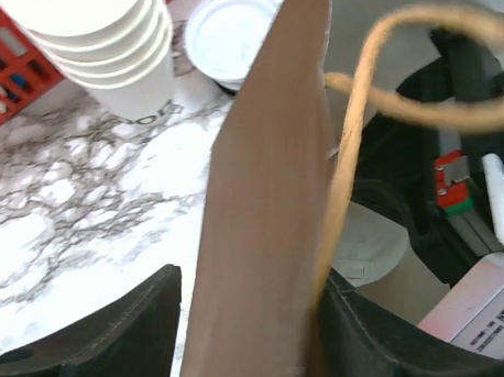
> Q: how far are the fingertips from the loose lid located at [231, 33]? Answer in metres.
0.31 metres.
